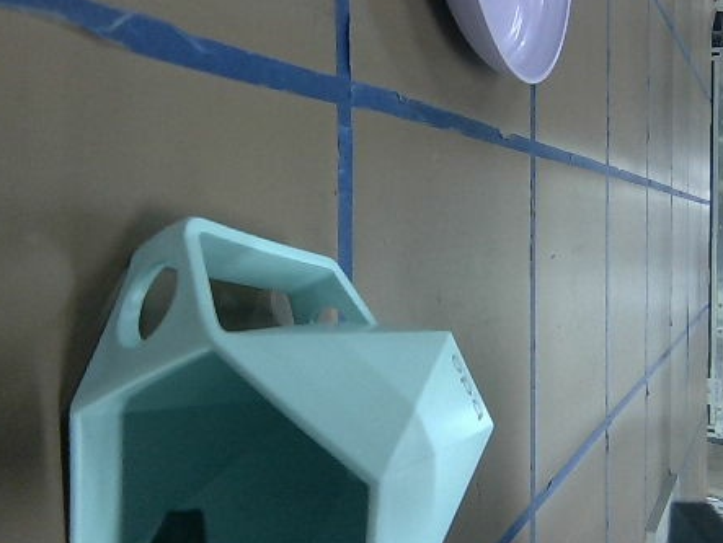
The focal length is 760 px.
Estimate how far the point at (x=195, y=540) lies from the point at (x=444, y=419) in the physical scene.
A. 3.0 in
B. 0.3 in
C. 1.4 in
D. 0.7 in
A. 3.0 in

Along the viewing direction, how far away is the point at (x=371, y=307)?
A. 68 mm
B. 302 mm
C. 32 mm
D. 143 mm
B. 302 mm

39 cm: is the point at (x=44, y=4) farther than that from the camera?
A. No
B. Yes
A. No

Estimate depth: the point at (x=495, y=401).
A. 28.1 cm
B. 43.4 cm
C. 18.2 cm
B. 43.4 cm

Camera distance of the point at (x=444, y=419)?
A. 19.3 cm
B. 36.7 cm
A. 19.3 cm

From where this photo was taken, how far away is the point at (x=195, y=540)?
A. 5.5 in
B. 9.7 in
A. 5.5 in

